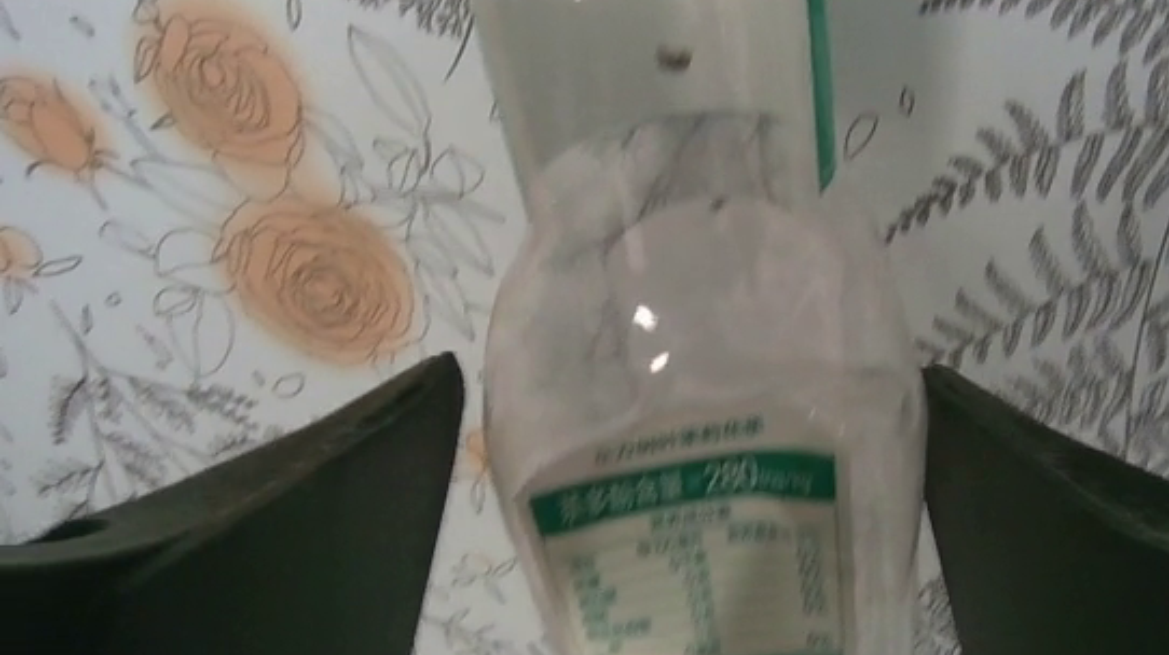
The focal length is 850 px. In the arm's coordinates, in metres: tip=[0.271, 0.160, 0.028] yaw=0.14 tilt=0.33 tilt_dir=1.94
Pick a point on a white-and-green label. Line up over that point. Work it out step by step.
White-and-green label: at (686, 602)
Spot straight below the gripper: (684, 383)
Error right in the picture: about 0.003 m
Error up in the picture: about -0.006 m
Picture right, in the arm's axes = (cos(yaw), sin(yaw)) = (cos(0.14), sin(0.14)) = (0.990, 0.140)
Picture up, in the arm's axes = (-sin(yaw), cos(yaw)) = (-0.140, 0.990)
Move = error right * picture right + error up * picture up = 0.003 * (0.990, 0.140) + (-0.006) * (-0.140, 0.990) = (0.004, -0.006) m
Target = tip + move = (0.271, 0.160) + (0.004, -0.006) = (0.275, 0.154) m
Distance to move = sqrt(0.004^2 + (-0.006)^2) = 0.007 m
Already lined up (within 0.02 m)? 0.007 < 0.02, so yes
